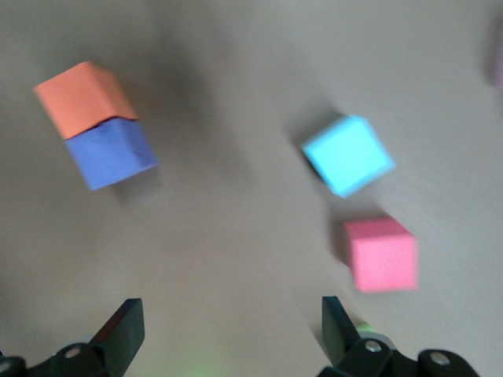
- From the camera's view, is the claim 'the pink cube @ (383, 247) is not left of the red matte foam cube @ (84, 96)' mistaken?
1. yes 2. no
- 2. no
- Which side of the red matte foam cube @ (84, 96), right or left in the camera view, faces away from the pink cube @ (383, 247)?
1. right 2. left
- 2. left
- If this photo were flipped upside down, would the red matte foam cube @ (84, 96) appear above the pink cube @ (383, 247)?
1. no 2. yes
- 1. no
